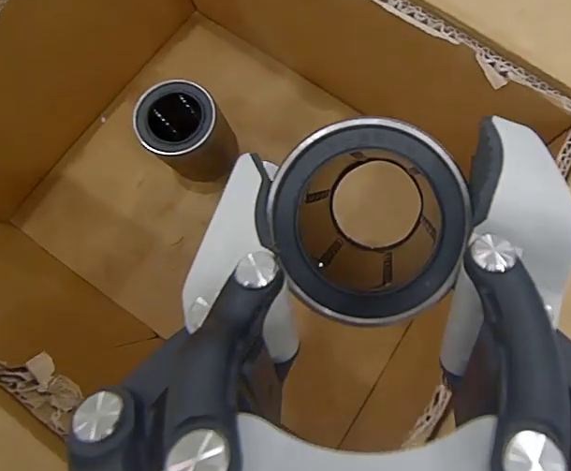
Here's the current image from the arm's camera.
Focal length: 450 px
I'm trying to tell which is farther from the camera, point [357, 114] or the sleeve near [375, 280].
point [357, 114]
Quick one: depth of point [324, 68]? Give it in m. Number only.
0.316
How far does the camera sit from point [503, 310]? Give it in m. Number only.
0.072
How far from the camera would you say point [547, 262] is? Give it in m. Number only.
0.079
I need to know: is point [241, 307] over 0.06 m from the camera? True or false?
true
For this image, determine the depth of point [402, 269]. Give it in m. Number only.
0.102
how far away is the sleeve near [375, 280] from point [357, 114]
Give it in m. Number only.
0.267
